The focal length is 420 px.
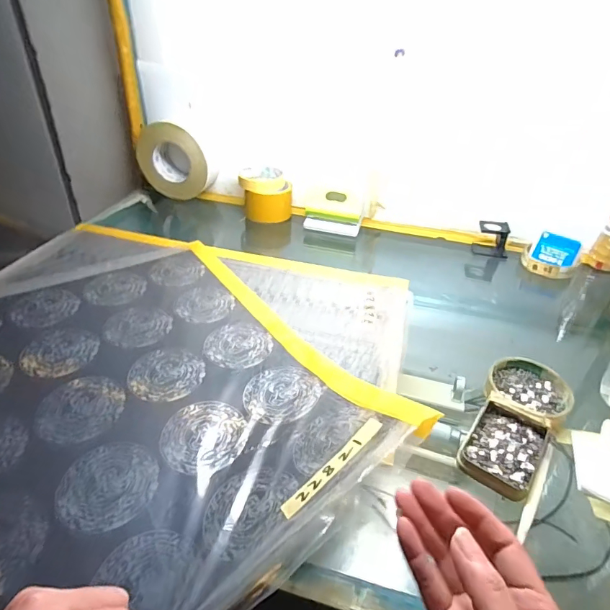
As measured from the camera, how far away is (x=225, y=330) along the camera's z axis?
51.6 cm

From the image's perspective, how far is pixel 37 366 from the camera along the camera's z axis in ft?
1.488

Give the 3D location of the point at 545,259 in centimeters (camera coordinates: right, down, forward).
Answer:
(39.1, -7.4, 68.4)

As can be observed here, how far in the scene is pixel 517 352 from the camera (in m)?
0.838

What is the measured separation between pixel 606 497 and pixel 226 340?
15.77 inches

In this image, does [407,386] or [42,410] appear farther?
[407,386]

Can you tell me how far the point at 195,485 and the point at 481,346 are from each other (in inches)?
27.10

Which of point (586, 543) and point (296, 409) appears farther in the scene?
point (586, 543)

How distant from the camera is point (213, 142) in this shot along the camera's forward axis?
82.6 cm

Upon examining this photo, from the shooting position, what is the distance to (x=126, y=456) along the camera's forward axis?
14.73 inches

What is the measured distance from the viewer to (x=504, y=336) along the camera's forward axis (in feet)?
2.772

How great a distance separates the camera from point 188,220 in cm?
93.9

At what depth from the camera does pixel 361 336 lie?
1.732 ft

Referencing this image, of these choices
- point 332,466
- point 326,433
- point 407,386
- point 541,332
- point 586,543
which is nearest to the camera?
point 332,466

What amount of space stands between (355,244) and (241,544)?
624mm

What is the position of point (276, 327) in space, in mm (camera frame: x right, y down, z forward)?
(-36, 28, 526)

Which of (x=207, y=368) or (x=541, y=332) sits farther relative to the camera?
(x=541, y=332)

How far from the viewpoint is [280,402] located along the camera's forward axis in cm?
42.3

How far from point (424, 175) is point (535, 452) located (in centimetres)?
66.9

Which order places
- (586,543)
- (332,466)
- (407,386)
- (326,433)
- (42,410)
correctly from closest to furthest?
(332,466), (326,433), (42,410), (586,543), (407,386)

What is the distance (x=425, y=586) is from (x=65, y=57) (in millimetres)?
1084

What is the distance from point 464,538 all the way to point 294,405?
0.213m

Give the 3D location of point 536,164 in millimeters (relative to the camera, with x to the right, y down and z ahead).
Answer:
(464, -282, 847)
